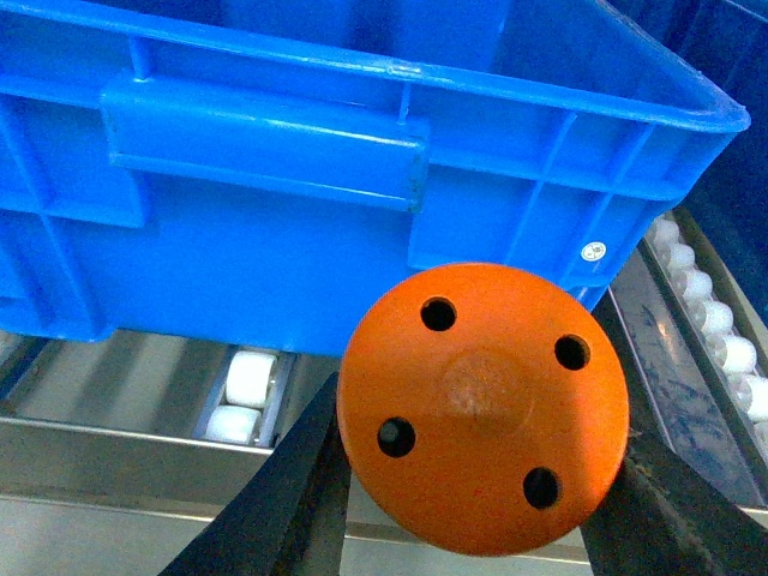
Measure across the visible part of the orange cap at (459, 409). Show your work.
True span ≈ 4.4 cm
Endpoints: (336, 409), (629, 409)
Span in pixels = 629 - 336 = 293 px
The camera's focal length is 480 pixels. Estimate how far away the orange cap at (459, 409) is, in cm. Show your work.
Depth = focal length * true span / span in pixels = 480 * 4.4 / 293 = 7.2 cm
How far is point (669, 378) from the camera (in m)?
0.281
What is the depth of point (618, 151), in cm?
16.2
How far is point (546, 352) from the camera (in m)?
0.072
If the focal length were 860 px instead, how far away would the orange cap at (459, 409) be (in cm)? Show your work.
Depth = focal length * true span / span in pixels = 860 * 4.4 / 293 = 12.9 cm
